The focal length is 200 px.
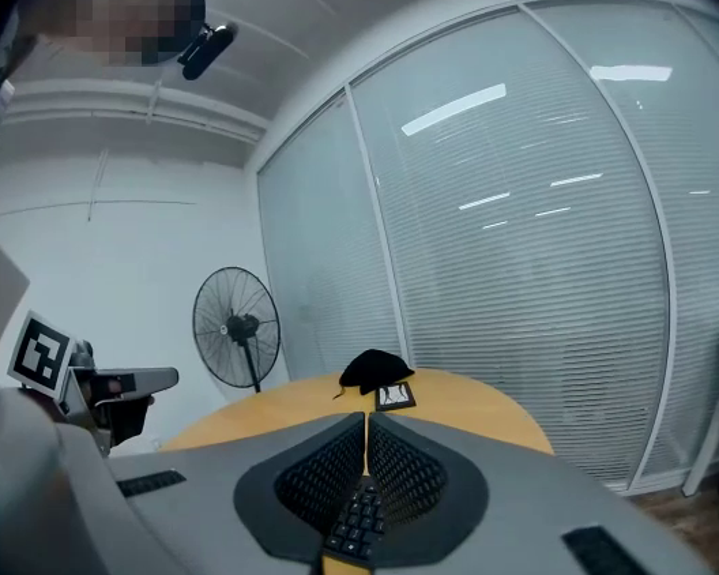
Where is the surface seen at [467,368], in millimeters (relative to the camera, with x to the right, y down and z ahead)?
(435, 323, 724)

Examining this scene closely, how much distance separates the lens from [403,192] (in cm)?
86.0

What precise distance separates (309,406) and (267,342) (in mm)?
806

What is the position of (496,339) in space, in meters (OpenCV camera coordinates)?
(0.510, 0.190, 0.658)

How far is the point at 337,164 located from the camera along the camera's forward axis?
1.086m

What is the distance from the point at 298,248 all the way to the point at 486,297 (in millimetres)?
1111

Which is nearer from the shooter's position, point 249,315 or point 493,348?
point 493,348

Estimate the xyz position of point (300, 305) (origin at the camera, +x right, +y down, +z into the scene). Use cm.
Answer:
(-39.6, 11.9, 135.0)

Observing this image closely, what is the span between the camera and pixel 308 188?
48.76 inches

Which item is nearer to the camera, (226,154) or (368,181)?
(368,181)

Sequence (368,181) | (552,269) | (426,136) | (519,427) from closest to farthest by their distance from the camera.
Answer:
(519,427)
(552,269)
(426,136)
(368,181)

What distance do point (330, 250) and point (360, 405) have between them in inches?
32.65

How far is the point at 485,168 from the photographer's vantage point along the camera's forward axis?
2.120 feet

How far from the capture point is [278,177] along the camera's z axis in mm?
1453

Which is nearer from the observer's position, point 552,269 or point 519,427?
point 519,427

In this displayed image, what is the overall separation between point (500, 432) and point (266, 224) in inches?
71.53

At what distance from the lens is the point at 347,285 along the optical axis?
3.547 feet

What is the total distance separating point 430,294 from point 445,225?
28.6 cm

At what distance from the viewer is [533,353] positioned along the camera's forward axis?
0.571m

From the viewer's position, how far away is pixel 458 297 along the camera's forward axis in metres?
0.746

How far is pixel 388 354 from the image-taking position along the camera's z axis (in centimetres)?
78.0

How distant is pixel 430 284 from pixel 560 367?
1.942ft

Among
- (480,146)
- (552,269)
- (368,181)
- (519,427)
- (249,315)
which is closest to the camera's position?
(519,427)
